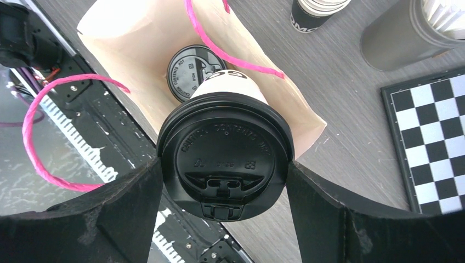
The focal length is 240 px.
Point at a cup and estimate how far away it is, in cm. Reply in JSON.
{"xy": [225, 144], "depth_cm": 13.2}
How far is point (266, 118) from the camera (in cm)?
13.2
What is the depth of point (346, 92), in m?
0.461
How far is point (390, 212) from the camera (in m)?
0.066
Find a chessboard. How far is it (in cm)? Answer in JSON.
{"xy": [423, 101], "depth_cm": 43.5}
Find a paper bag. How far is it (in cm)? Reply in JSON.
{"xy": [134, 32], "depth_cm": 25.3}
